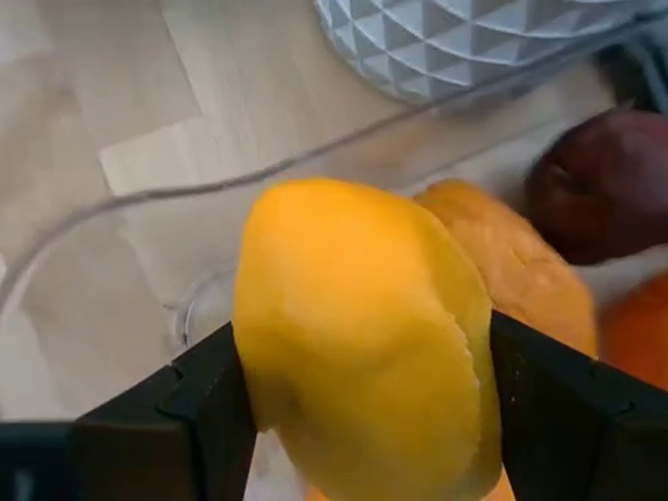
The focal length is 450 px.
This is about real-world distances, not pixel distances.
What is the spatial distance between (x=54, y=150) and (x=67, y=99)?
23mm

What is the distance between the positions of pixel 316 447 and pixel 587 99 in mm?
224

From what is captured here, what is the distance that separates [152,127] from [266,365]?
147 millimetres

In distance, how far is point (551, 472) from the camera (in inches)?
2.88

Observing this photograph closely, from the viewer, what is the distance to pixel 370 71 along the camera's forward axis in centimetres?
19.6

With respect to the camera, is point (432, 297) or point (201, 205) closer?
point (432, 297)

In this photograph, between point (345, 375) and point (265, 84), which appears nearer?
point (345, 375)

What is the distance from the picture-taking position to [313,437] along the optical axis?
0.09m

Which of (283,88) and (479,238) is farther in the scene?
(283,88)

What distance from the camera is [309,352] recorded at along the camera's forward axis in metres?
0.08

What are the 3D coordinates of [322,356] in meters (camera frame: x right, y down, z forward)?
(-0.002, 0.018, 0.079)

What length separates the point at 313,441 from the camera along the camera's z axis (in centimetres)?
8.6

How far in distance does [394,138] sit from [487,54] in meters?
0.06

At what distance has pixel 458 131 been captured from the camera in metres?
0.21

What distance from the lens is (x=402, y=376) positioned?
7.9cm

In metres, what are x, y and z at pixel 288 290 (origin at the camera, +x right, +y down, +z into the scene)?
(-0.008, 0.007, 0.080)

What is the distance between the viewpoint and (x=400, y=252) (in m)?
0.08

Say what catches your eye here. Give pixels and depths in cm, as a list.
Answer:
- yellow mango (366, 334): 7.8 cm
